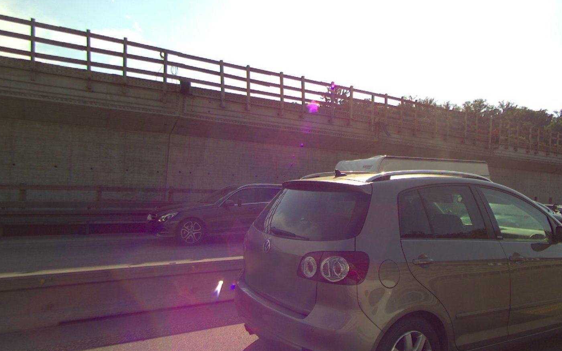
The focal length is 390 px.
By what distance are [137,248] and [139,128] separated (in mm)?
7769

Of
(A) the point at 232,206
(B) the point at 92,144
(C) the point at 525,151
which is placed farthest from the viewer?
(C) the point at 525,151

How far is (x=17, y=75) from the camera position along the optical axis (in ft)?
40.0

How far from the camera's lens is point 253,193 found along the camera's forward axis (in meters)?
2.28

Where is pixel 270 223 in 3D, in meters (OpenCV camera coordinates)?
(-0.06, 0.27, 2.24)

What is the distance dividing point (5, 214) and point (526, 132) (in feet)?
98.0

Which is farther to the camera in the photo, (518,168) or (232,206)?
(518,168)

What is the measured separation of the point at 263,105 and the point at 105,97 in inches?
243

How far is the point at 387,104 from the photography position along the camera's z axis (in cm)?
2011

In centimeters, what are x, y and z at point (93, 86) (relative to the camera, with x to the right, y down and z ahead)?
(-630, -287, 1327)

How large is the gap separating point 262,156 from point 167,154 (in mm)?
4322

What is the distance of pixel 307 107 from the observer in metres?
17.8

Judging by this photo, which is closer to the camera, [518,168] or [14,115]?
[14,115]

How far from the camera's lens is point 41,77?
12.5 meters

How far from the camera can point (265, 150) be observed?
17897 millimetres

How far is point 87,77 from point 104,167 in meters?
3.12

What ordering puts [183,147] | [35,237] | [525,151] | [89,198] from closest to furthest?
[35,237] → [89,198] → [183,147] → [525,151]

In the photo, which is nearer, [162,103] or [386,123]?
[162,103]

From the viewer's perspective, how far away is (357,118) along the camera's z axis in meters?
19.3

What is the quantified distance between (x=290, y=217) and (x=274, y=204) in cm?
13

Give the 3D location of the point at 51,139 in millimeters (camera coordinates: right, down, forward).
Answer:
(-7904, -1205, 13562)

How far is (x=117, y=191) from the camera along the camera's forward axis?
1464 centimetres

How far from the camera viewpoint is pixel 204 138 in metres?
16.4
